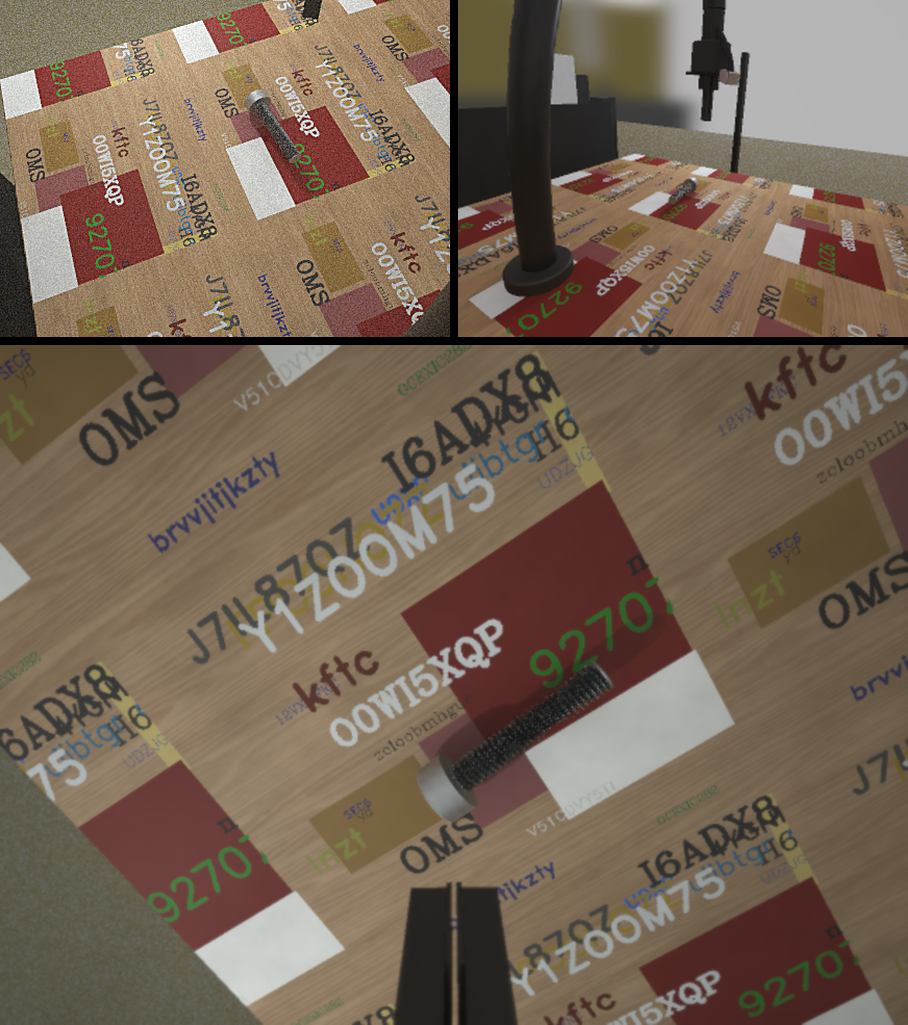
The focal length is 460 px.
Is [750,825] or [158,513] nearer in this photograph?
[158,513]

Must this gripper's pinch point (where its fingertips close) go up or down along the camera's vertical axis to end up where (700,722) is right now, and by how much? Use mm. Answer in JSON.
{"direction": "up", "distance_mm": 24}

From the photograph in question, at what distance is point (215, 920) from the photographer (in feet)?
1.040

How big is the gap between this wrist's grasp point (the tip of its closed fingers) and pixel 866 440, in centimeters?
33.5

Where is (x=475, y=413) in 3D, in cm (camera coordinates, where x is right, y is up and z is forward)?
(1.2, 14.7, 24.8)

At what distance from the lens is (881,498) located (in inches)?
10.31

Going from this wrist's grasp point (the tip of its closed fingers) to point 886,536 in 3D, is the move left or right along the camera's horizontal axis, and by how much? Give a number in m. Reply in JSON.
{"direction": "right", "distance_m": 0.252}

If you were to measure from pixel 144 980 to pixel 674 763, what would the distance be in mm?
1345

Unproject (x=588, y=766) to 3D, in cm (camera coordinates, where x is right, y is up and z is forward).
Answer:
(8.7, -5.3, 29.6)

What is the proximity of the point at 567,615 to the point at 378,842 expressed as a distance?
0.191 metres

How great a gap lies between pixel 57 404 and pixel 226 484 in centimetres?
9.3

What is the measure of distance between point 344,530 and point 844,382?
283 mm

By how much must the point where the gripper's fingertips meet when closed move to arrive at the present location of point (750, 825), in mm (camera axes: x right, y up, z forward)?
(200, -47, 216)

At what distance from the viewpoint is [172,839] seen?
0.302 m

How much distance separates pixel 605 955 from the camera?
33.0cm

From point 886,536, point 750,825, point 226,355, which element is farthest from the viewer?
point 750,825

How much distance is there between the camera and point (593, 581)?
0.270 m

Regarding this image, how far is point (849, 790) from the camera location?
0.304m

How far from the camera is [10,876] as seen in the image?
1.016 metres

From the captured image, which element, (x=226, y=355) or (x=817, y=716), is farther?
(x=817, y=716)

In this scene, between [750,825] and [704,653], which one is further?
[750,825]

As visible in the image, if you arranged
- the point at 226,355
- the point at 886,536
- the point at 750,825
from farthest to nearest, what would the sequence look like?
the point at 750,825, the point at 886,536, the point at 226,355

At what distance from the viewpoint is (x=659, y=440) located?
9.95 inches

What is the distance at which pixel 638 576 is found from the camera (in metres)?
0.269

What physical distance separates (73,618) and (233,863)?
0.589ft

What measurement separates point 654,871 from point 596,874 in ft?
0.131

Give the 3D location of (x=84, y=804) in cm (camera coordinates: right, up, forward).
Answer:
(-23.8, -7.7, 29.5)
